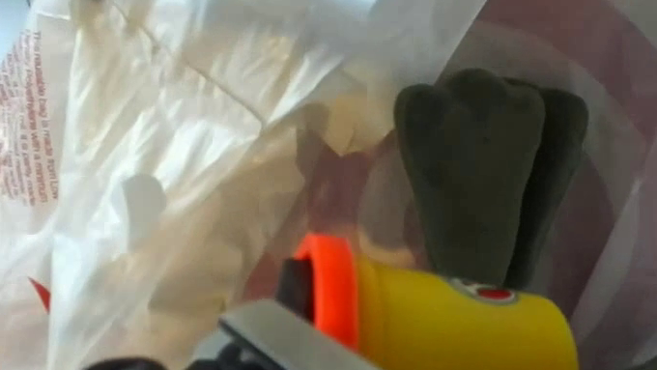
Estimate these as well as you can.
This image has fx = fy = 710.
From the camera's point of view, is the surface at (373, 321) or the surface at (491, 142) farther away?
the surface at (491, 142)
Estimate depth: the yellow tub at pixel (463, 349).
14.5 cm
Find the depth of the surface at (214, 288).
20.3 cm
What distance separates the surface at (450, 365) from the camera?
14.3 cm
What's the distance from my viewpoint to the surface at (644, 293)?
26.5 cm
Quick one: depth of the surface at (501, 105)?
22.8 cm
